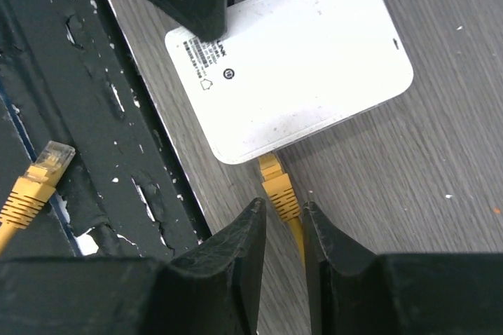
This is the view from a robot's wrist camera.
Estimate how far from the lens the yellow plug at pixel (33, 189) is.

About 142 mm.

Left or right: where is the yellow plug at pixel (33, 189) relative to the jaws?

Left.

